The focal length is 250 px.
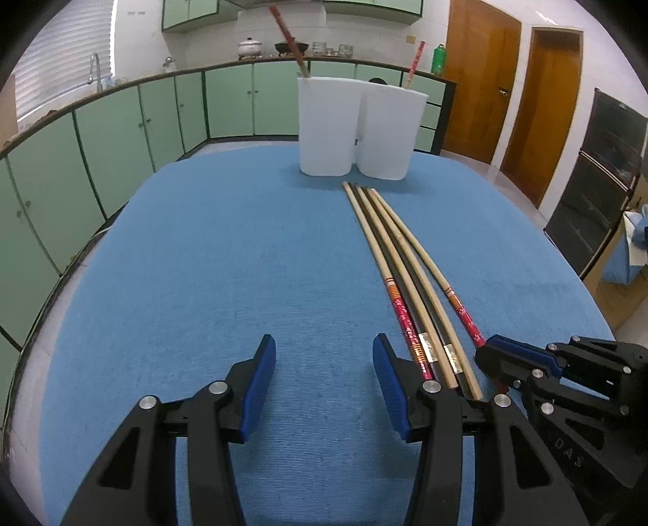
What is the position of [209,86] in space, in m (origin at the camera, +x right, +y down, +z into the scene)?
(-0.984, -1.621, 1.498)

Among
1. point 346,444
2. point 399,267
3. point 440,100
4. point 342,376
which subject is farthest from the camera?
point 440,100

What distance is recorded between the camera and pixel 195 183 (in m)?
0.268

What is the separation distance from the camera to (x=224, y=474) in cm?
4.2

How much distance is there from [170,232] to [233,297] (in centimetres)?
11.0

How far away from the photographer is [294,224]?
0.695 ft

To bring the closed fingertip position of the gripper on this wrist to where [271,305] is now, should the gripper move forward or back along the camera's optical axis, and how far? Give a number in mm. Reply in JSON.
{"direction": "forward", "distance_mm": 23}

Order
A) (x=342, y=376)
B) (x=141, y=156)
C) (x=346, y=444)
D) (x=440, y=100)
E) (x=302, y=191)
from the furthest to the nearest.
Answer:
(x=440, y=100) → (x=141, y=156) → (x=302, y=191) → (x=342, y=376) → (x=346, y=444)

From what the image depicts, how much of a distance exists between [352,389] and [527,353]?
0.107 metres

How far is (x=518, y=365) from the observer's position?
100 mm

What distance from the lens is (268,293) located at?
0.160 meters

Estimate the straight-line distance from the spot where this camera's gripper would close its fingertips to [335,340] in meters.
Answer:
0.012

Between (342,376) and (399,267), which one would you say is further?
(399,267)

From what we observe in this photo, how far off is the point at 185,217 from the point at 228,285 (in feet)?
0.363

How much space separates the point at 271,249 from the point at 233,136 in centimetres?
222.5

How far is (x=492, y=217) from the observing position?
0.263m

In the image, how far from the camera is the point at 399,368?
0.090 metres

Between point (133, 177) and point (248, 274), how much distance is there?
1.520m

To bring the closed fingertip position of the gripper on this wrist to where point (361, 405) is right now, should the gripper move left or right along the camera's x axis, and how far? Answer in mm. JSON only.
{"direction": "right", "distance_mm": 19}

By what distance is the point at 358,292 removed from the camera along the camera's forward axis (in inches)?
6.50

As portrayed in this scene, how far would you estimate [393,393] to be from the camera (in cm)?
8.2

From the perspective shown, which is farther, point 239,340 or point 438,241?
point 438,241

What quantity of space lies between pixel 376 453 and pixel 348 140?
0.943 ft

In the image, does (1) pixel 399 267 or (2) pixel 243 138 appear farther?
(2) pixel 243 138

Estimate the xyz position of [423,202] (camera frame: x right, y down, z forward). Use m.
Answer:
(0.115, -0.085, 0.262)

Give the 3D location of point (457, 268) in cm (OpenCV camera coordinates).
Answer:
(11.3, -0.6, 18.9)

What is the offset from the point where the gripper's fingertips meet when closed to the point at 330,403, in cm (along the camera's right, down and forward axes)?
(0.4, 3.0, -1.6)
